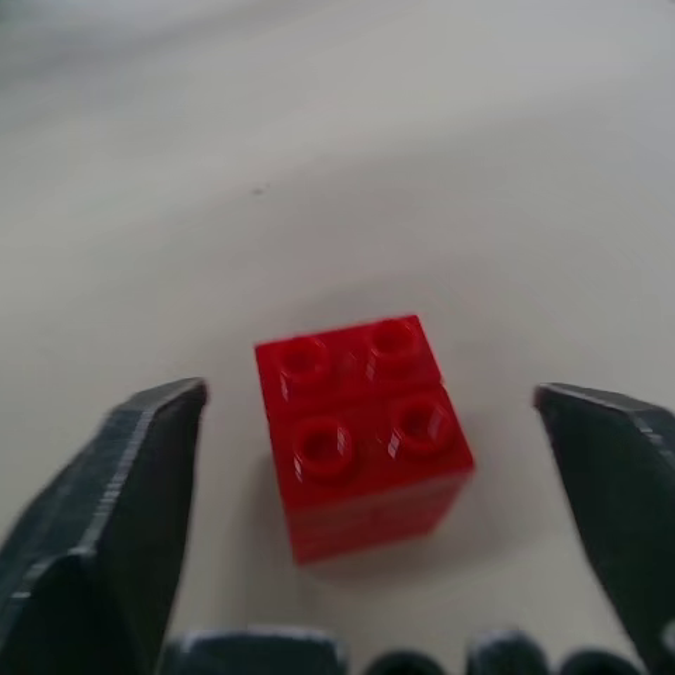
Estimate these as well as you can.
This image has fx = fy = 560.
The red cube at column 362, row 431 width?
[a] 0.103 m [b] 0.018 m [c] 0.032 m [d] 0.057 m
c
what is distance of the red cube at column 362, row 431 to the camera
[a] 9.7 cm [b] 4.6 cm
a
